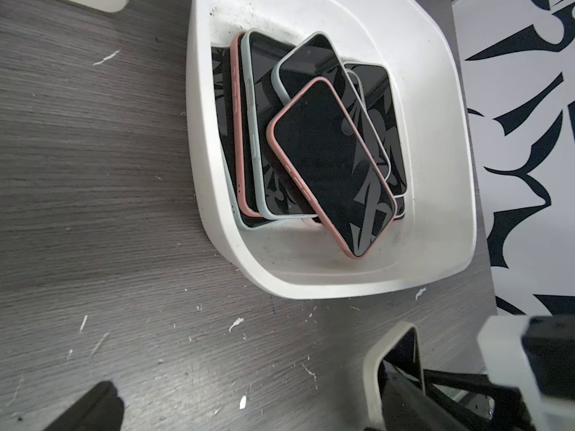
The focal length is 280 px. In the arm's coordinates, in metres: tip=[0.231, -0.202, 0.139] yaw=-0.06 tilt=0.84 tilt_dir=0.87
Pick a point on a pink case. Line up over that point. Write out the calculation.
Pink case: pixel (271, 138)
Spot straight below the gripper: (148, 342)
Error right in the picture ~ 0.076 m
Error up in the picture ~ 0.146 m
Picture right, in the arm's axes = (cos(yaw), sin(yaw)) = (cos(-0.06), sin(-0.06)) = (0.998, -0.060)
Picture up, in the arm's axes = (-sin(yaw), cos(yaw)) = (0.060, 0.998)
Move = error right * picture right + error up * picture up = 0.076 * (0.998, -0.060) + 0.146 * (0.060, 0.998) = (0.085, 0.141) m
New position = tip + move = (0.231, -0.202) + (0.085, 0.141) = (0.316, -0.061) m
Length of the move = sqrt(0.085**2 + 0.141**2) = 0.165 m
Already lined up (within 0.02 m)? 0.165 >= 0.02, so no
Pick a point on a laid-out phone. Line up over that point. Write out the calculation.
Laid-out phone: pixel (316, 141)
Spot straight below the gripper: (148, 342)
Error right in the picture ~ 0.122 m
Error up in the picture ~ 0.154 m
Picture right, in the arm's axes = (cos(yaw), sin(yaw)) = (cos(-0.06), sin(-0.06)) = (0.998, -0.060)
Picture up, in the arm's axes = (-sin(yaw), cos(yaw)) = (0.060, 0.998)
Move = error right * picture right + error up * picture up = 0.122 * (0.998, -0.060) + 0.154 * (0.060, 0.998) = (0.131, 0.146) m
New position = tip + move = (0.231, -0.202) + (0.131, 0.146) = (0.362, -0.056) m
Length of the move = sqrt(0.131**2 + 0.146**2) = 0.196 m
Already lined up (within 0.02 m)? 0.196 >= 0.02, so no
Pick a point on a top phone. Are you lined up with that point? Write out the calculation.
Top phone: pixel (311, 61)
Spot straight below the gripper: (148, 342)
Error right in the picture ~ 0.118 m
Error up in the picture ~ 0.224 m
Picture right, in the arm's axes = (cos(yaw), sin(yaw)) = (cos(-0.06), sin(-0.06)) = (0.998, -0.060)
Picture up, in the arm's axes = (-sin(yaw), cos(yaw)) = (0.060, 0.998)
Move = error right * picture right + error up * picture up = 0.118 * (0.998, -0.060) + 0.224 * (0.060, 0.998) = (0.131, 0.216) m
New position = tip + move = (0.231, -0.202) + (0.131, 0.216) = (0.362, 0.014) m
Length of the move = sqrt(0.131**2 + 0.216**2) = 0.253 m
Lined up (within 0.02 m)? 0.253 >= 0.02, so no
